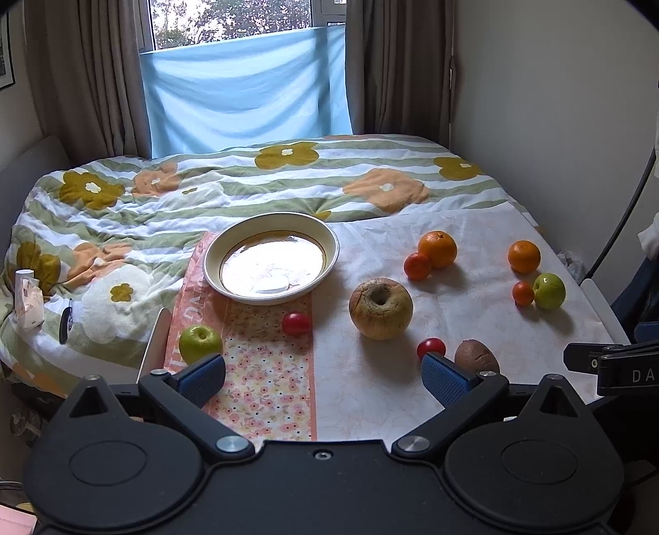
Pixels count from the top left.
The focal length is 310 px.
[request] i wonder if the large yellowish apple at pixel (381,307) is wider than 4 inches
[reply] no
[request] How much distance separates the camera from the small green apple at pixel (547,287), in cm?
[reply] It's 35.4 centimetres away.
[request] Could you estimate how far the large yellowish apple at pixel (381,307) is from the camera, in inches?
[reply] Approximately 13.0 inches.
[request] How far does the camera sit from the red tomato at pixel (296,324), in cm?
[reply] Roughly 36.0 centimetres from the viewpoint.
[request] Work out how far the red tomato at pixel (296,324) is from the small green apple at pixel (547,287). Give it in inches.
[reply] roughly 14.0 inches
